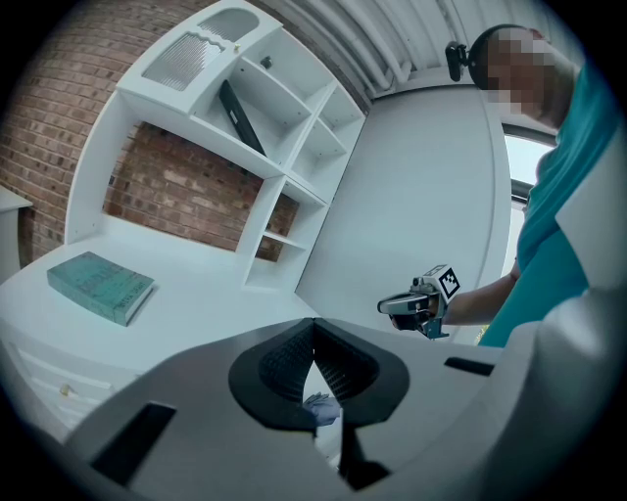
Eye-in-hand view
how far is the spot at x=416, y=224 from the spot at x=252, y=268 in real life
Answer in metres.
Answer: 0.972
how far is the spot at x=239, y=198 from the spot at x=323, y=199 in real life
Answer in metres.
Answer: 0.454
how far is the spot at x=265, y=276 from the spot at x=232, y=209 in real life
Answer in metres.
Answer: 0.406
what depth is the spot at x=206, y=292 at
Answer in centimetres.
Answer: 43.2
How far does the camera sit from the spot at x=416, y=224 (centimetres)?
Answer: 72.5
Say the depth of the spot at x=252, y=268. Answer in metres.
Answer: 0.818
